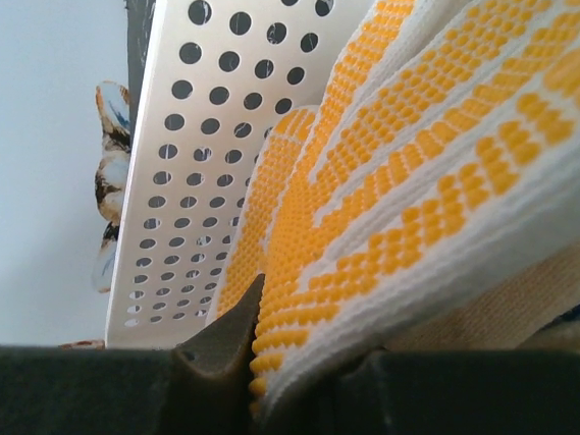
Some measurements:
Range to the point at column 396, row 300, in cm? 6.5 cm.
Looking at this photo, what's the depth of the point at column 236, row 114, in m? 0.179 m.
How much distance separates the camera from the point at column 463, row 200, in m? 0.065 m.
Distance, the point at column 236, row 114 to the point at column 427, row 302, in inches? 5.4 in.
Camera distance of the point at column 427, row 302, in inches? 2.5 in.
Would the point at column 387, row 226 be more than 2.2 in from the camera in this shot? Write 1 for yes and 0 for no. 1
